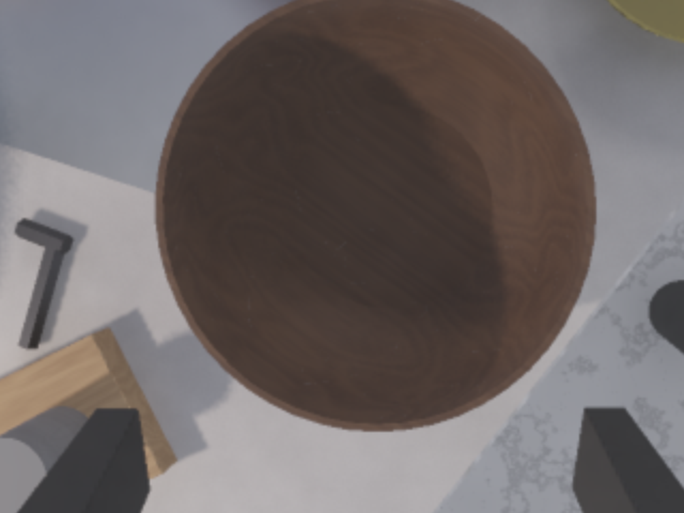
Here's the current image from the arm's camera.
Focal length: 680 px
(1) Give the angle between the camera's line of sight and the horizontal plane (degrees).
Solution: 77
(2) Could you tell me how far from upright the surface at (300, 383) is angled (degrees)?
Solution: 8
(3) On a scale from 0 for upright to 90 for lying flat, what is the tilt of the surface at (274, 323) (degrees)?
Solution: 28
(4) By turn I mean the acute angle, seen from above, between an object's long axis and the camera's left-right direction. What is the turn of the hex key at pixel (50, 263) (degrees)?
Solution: 71
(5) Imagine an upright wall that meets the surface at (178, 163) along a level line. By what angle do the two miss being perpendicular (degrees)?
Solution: 87
